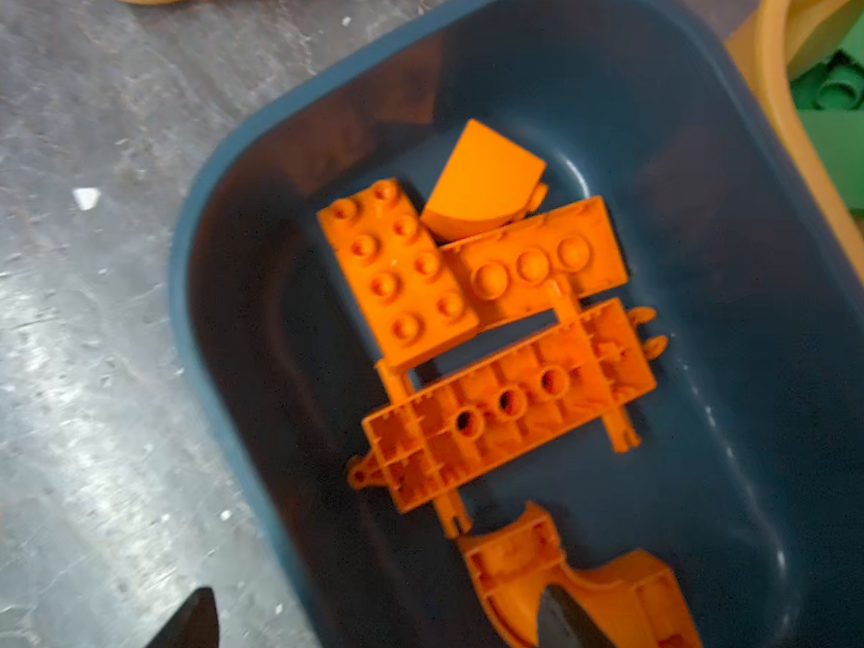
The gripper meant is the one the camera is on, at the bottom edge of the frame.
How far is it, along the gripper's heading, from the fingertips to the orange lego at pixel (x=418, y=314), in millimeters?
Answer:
The orange lego at pixel (x=418, y=314): 86 mm.
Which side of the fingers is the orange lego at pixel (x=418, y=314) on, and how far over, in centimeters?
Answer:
Something like 1.5 cm to the right.
